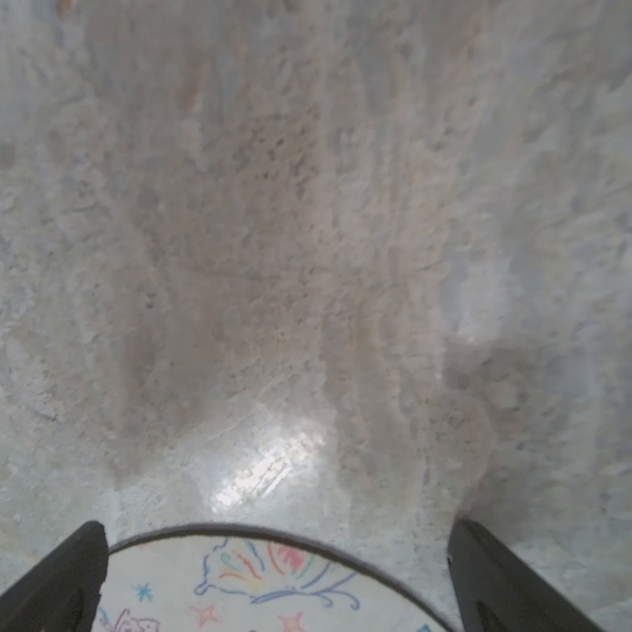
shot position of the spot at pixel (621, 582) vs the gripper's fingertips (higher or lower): Lower.
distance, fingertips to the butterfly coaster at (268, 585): 32 millimetres.
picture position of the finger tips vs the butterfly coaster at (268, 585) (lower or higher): Higher.
